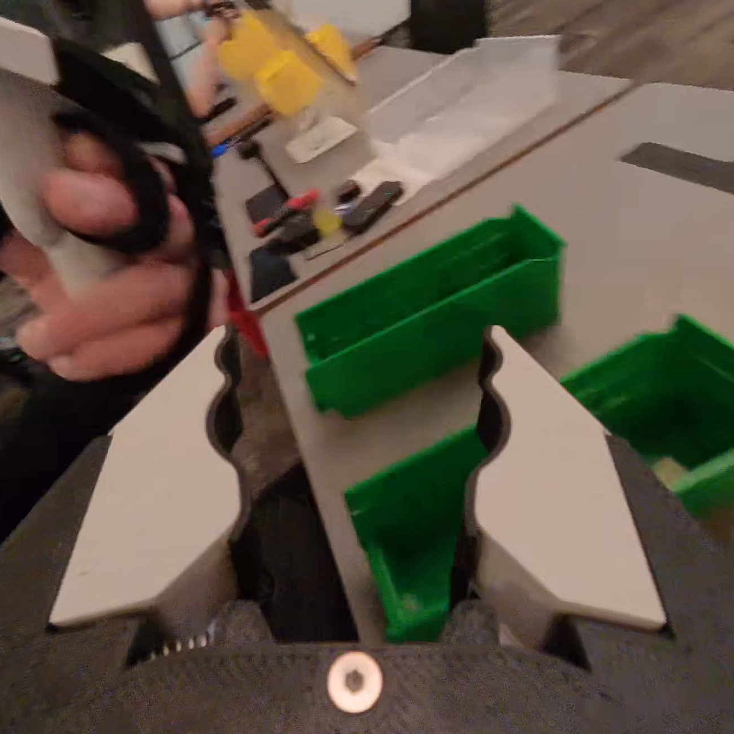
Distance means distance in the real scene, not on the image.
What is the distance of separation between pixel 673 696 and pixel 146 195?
192 mm

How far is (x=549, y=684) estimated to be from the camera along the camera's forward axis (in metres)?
0.050

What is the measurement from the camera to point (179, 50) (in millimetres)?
3819

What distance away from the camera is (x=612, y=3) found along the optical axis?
2794mm

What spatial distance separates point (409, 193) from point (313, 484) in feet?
1.843

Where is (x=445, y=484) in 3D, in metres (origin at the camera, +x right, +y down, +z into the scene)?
(0.061, 0.092, 0.356)

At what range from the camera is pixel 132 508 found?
0.073 m

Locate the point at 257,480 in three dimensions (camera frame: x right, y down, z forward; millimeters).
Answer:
(-356, 365, 1443)

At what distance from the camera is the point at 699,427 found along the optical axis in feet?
1.177

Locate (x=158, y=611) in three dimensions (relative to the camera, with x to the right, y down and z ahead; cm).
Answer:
(-2.8, 3.3, 6.0)

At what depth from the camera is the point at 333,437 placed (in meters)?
0.513

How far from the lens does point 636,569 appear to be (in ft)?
0.216

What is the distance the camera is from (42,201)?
14.4 cm

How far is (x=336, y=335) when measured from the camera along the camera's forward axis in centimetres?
55.2
